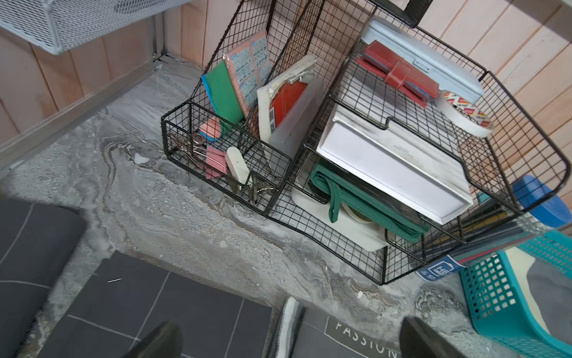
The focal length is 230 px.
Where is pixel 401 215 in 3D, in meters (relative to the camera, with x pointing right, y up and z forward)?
(0.151, -0.045, 0.298)

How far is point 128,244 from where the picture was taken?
11.19 inches

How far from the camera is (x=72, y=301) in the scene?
0.771 ft

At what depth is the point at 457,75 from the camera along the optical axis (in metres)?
0.360

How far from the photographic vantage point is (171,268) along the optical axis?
28.3 centimetres

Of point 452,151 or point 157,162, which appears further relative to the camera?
point 157,162

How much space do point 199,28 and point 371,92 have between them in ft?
1.563

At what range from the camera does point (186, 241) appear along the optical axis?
0.307 meters

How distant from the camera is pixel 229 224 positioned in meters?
0.342

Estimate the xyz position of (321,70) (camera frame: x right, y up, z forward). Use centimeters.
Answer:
(8.1, 22.8, 54.1)

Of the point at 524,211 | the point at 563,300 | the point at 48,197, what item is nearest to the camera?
the point at 524,211

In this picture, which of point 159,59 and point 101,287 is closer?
point 101,287

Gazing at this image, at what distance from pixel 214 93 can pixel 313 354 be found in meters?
0.374

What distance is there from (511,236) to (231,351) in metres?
0.374

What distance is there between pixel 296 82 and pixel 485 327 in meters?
0.490

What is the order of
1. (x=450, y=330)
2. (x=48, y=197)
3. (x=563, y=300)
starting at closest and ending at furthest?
(x=48, y=197)
(x=450, y=330)
(x=563, y=300)

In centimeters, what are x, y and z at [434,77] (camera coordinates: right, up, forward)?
(23.0, 14.6, 36.4)

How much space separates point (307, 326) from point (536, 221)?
30.7 cm

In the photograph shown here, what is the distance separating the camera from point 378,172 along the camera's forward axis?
0.259m

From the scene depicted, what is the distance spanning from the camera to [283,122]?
1.247 feet

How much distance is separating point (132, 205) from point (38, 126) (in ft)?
0.690

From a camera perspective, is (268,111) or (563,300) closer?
(268,111)

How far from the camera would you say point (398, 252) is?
41.1 centimetres
